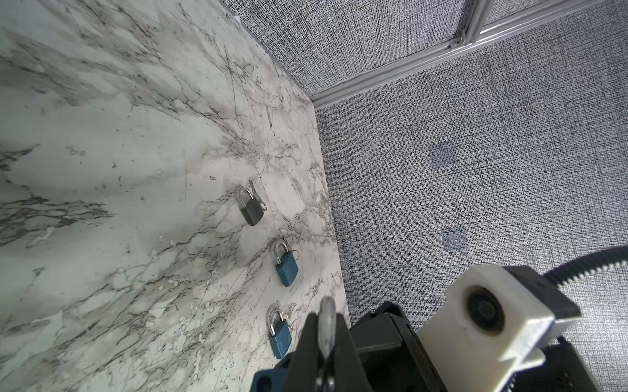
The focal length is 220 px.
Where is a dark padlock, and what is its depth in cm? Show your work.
Pixel: (252, 208)
Edge pixels: (241, 188), (259, 220)
Size in the image = sqrt((259 - 241)^2 + (220 - 188)^2) = 37 px
Actual size ≈ 5.2 cm
Distance = focal length * actual size / size in the image = 220 * 5.2 / 37 = 30.9 cm
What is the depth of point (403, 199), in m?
0.685
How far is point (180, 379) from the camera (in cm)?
19.9
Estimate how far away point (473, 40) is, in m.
0.589
